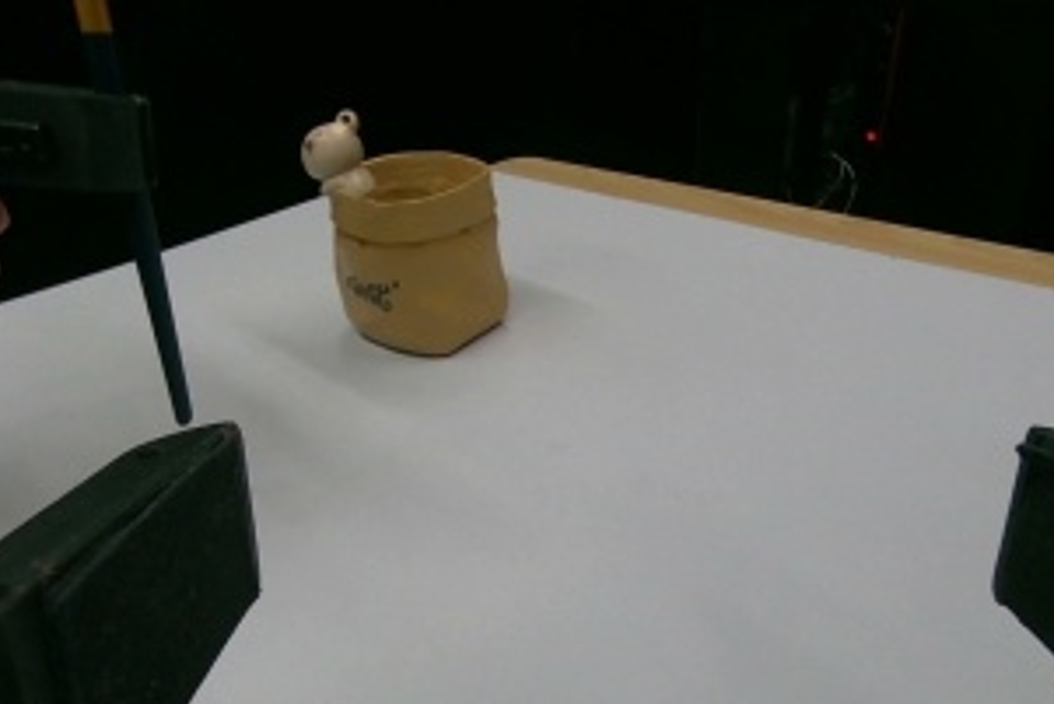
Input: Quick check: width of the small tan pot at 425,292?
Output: 76 millimetres
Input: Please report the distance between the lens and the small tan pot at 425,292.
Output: 342 millimetres
